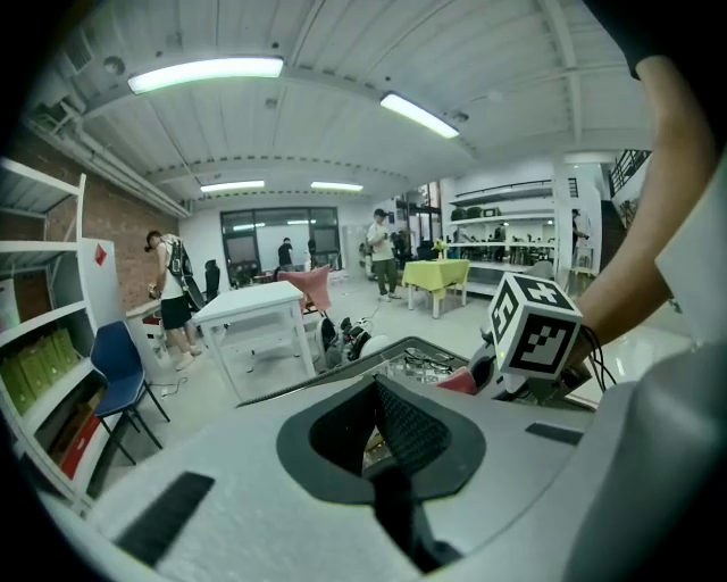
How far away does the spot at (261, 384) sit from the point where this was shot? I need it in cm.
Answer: 122.1 centimeters
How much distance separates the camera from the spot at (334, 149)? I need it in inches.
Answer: 96.6 inches
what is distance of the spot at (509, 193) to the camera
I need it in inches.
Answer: 81.2 inches
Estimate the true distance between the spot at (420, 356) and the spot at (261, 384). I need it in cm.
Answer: 142.6 centimeters
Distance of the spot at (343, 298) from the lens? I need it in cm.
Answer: 357.7 centimeters
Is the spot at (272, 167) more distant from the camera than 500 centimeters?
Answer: nope
